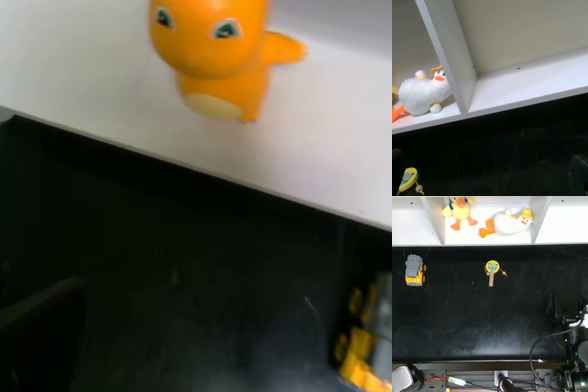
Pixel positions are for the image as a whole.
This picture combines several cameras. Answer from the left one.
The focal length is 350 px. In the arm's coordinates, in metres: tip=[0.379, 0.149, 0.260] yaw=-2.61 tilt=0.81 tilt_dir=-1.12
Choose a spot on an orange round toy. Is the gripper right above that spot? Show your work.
Orange round toy: at (217, 49)
Spot straight below the gripper: (229, 322)
Offset right in the picture ≈ -0.013 m
Offset up in the picture ≈ 0.132 m
Picture right, in the arm's axes = (cos(yaw), sin(yaw)) = (cos(-2.61), sin(-2.61)) = (-0.862, -0.507)
Picture up, in the arm's axes = (-sin(yaw), cos(yaw)) = (0.507, -0.862)
Move = offset right * picture right + offset up * picture up = -0.013 * (-0.862, -0.507) + 0.132 * (0.507, -0.862) = (0.078, -0.107) m
New position = tip + move = (0.379, 0.149) + (0.078, -0.107) = (0.457, 0.042) m
Distance to move = sqrt(0.078^2 + (-0.107)^2) = 0.132 m
Lined up (within 0.02 m)? 0.132 >= 0.02, so no
